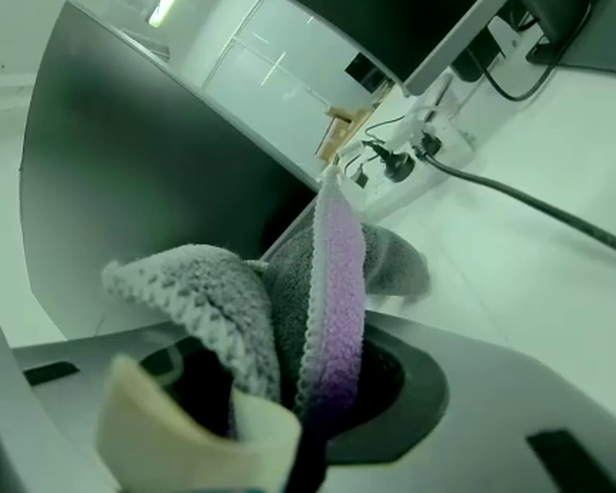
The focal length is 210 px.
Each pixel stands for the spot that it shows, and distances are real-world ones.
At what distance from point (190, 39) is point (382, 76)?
2496 mm

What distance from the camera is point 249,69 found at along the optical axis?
1988 millimetres

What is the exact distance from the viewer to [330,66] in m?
1.947

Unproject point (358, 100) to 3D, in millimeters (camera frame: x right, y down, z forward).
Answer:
(631, -1679, 2157)

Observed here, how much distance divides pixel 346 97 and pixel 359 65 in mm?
419

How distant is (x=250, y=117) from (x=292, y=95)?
1.978ft

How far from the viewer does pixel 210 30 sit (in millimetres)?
1683

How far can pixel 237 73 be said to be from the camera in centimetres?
201.5

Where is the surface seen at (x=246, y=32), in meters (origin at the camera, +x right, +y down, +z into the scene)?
(-0.698, -2.516, 1.719)

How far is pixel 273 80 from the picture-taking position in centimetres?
206.5

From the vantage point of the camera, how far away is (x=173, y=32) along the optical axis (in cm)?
164.3

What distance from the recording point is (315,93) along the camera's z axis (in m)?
2.135

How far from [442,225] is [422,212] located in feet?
0.124

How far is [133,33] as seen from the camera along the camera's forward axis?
1.178 metres

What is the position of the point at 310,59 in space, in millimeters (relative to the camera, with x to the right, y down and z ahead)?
(79, -2124, 1909)

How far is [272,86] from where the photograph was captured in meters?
2.103

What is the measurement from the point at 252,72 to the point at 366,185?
2698mm
